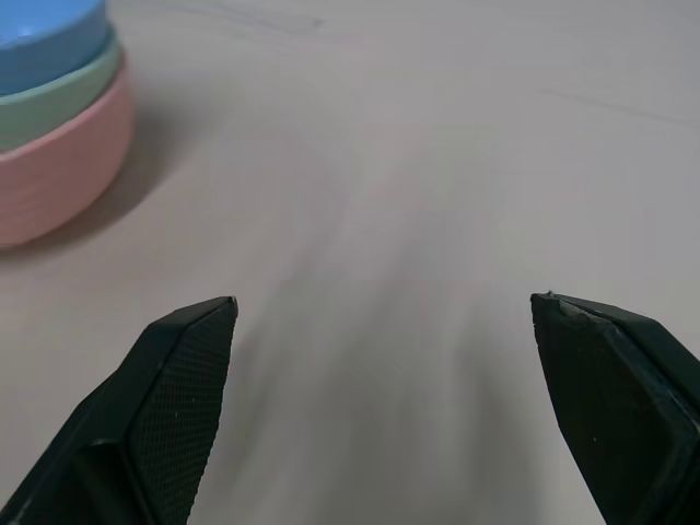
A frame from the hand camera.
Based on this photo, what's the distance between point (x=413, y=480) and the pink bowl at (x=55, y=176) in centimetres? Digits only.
17.2
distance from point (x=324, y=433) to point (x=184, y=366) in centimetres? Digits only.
8.8
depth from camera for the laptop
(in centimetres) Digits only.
Not in the image.
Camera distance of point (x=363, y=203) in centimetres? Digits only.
21.9
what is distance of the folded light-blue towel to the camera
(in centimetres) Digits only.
No folded light-blue towel in this image.
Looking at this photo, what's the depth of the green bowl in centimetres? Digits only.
15.3
